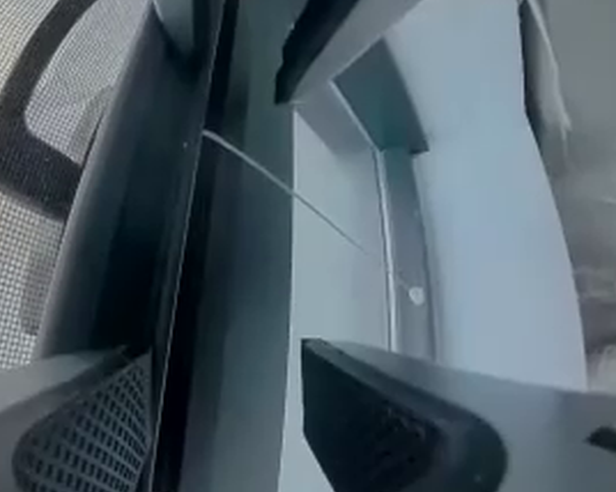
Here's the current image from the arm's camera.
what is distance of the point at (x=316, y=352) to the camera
The depth of the point at (x=316, y=352) is 9.3 centimetres.
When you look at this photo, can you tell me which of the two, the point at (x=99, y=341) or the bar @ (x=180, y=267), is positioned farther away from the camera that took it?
Between the bar @ (x=180, y=267) and the point at (x=99, y=341), the one that lies farther from the camera is the bar @ (x=180, y=267).
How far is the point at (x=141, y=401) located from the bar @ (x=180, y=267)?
Measured in 3D, the distance from the point at (x=141, y=401) to the bar @ (x=180, y=267) is 3.9 centimetres.
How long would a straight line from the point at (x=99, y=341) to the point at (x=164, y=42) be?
The actual distance between the point at (x=99, y=341) and the point at (x=164, y=42) is close to 9.8 centimetres.
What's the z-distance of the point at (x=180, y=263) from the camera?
Relative to the camera, the point at (x=180, y=263) sits at a depth of 9.9 centimetres.
